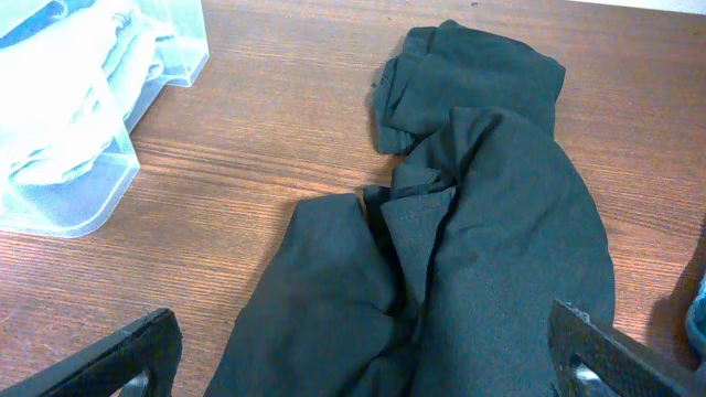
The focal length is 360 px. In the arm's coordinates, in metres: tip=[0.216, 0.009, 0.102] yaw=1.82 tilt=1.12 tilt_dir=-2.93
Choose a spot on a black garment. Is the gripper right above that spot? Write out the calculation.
Black garment: pixel (474, 221)
Where the gripper would land: below the picture
Gap right in the picture ≈ 0.073 m
Gap up in the picture ≈ 0.083 m
Picture right, in the arm's axes = (cos(yaw), sin(yaw)) = (cos(1.82), sin(1.82)) = (-0.247, 0.969)
Picture up, in the arm's axes = (-sin(yaw), cos(yaw)) = (-0.969, -0.247)
Move = gap right * picture right + gap up * picture up = 0.073 * (-0.247, 0.969) + 0.083 * (-0.969, -0.247) = (-0.098, 0.050) m
New position = tip + move = (0.216, 0.009) + (-0.098, 0.050) = (0.118, 0.059) m
Length of the move = sqrt((-0.098)^2 + 0.050^2) = 0.110 m
Lined up (within 0.02 m)? 0.110 >= 0.02, so no
